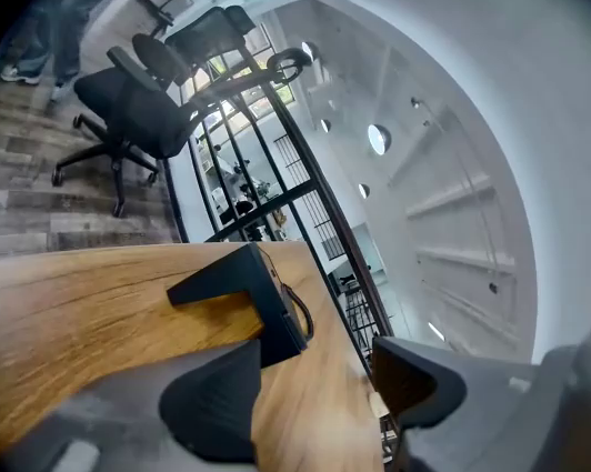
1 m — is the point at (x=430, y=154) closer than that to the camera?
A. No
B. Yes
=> A.
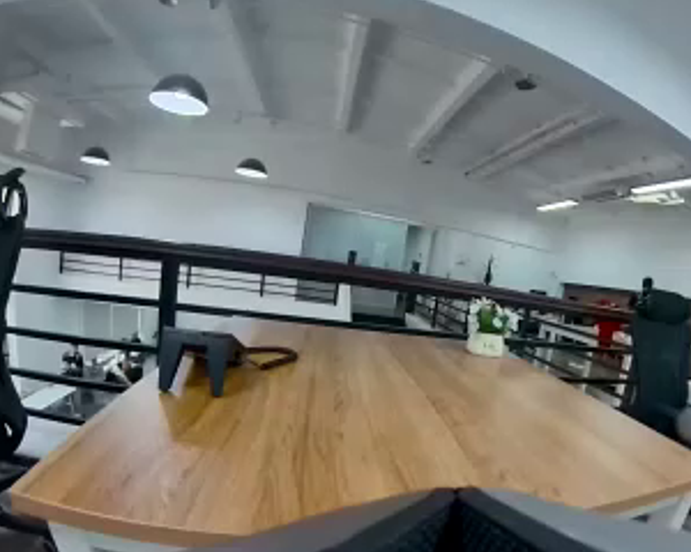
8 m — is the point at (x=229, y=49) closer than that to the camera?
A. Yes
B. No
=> A.
